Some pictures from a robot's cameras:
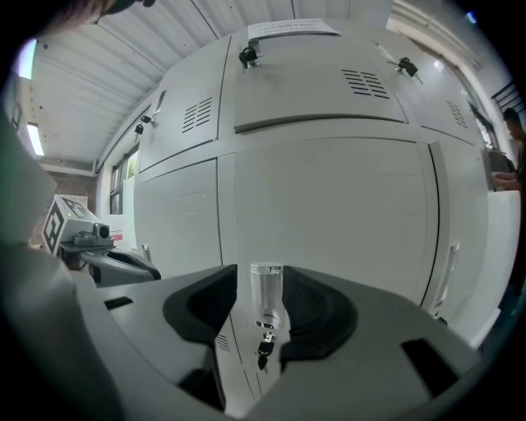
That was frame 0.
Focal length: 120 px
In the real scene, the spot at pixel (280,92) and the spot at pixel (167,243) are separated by 31 cm, point to point.
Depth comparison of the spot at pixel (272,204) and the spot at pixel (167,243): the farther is the spot at pixel (167,243).
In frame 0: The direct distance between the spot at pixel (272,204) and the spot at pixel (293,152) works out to 7 cm.
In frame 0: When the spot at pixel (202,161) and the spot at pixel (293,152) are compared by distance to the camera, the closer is the spot at pixel (293,152).
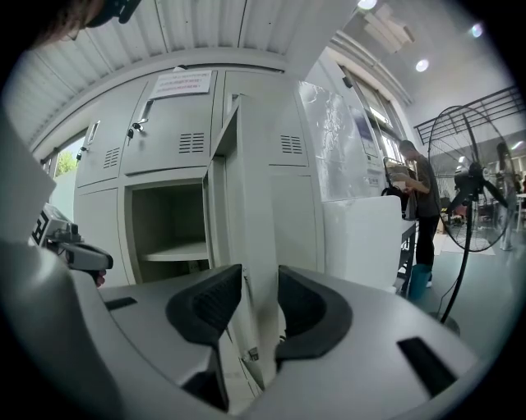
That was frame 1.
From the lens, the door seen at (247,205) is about 9 cm away.
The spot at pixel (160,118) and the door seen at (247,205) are 43 cm apart.
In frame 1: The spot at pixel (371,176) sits 107 cm from the camera.
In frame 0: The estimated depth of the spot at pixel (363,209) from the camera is 12 cm.
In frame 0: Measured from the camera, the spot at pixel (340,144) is 12 cm away.
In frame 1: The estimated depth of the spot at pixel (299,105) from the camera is 38 cm.
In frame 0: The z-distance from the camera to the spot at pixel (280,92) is 14 cm.
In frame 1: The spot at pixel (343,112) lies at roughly 55 cm from the camera.
